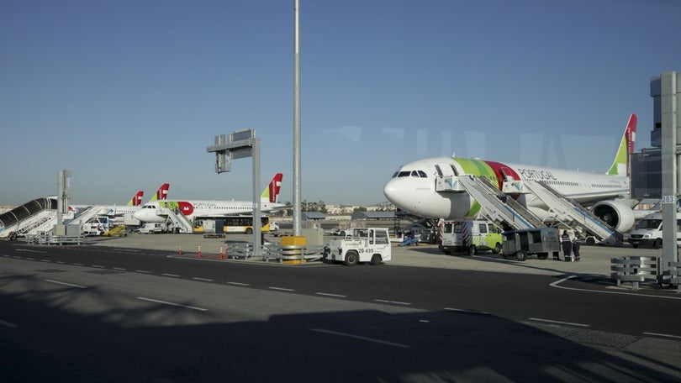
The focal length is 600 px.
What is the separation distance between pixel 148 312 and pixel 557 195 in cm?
3406

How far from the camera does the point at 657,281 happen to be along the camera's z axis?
18516 mm

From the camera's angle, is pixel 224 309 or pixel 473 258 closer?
pixel 224 309

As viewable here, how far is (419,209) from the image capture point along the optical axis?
39438 millimetres

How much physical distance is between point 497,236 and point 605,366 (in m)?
27.5

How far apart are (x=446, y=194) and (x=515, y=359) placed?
3126 cm

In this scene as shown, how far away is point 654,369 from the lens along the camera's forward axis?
8.45 meters

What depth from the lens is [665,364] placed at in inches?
343

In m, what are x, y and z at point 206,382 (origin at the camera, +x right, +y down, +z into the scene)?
(-1.73, 2.47, 7.74)

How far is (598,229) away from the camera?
39.5 metres

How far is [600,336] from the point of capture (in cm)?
1087

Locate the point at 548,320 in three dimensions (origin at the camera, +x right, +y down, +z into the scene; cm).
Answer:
(439, 273, 1265)

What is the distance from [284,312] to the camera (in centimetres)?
1384

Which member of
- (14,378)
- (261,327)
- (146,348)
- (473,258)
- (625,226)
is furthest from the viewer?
(625,226)

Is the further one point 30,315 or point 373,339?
point 30,315

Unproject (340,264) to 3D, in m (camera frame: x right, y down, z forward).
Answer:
(0.02, 3.58, 29.50)

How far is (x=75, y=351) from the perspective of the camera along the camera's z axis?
9633 millimetres

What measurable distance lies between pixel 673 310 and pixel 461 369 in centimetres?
834

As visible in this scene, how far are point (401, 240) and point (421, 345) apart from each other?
37809 mm

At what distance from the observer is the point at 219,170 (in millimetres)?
35344

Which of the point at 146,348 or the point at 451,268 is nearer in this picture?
the point at 146,348

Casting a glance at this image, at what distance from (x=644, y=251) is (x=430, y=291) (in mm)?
23292

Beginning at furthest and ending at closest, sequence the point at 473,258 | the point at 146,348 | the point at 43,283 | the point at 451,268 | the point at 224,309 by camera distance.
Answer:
the point at 473,258
the point at 451,268
the point at 43,283
the point at 224,309
the point at 146,348
